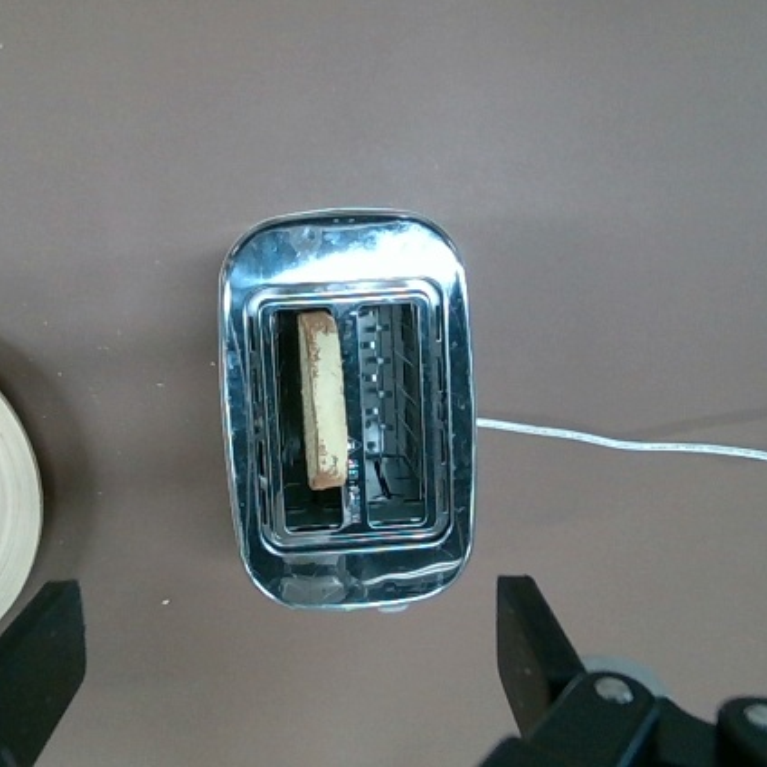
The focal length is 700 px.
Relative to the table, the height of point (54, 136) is 0 inches.
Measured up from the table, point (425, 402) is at 7 inches.
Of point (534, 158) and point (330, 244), point (534, 158) is lower.
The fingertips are 18 inches off the table.
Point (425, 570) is 7 inches above the table.
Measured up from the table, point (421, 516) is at 7 inches.
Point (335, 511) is 7 inches above the table.
